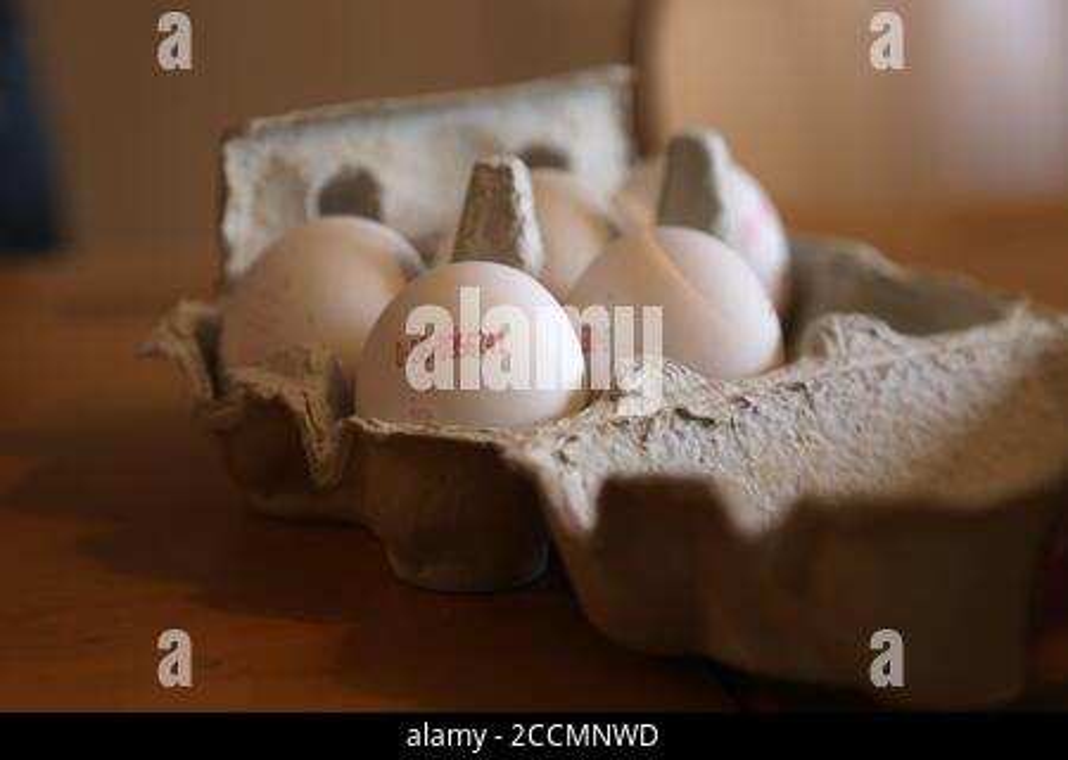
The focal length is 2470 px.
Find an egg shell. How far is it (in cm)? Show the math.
Position in the image: (485, 400)
Endpoints: (361, 364), (580, 345)
Apparent size = √((580 - 361)² + (364 - 345)²) = 220 px
Physical size ≈ 4.3 cm
Distance = focal length · physical size / apparent size = 2470 · 4.3 / 220 = 48.3 cm
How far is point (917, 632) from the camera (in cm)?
40.9
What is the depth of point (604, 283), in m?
0.511
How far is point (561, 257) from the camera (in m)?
0.548
